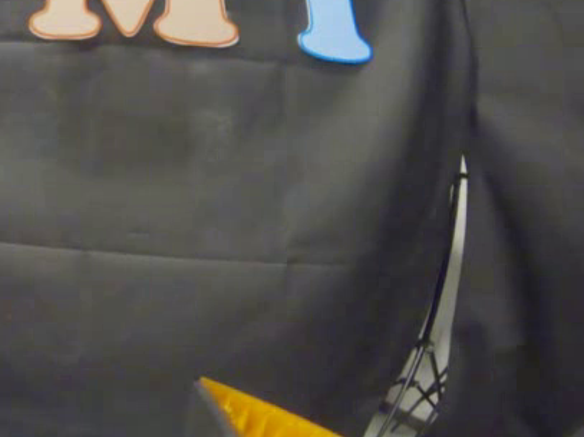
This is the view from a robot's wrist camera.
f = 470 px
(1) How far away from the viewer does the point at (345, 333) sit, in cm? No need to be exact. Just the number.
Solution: 93
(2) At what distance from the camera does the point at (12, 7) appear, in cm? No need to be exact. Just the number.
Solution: 64
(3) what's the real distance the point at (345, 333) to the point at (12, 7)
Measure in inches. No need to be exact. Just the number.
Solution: 37
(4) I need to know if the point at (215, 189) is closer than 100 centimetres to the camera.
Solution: Yep
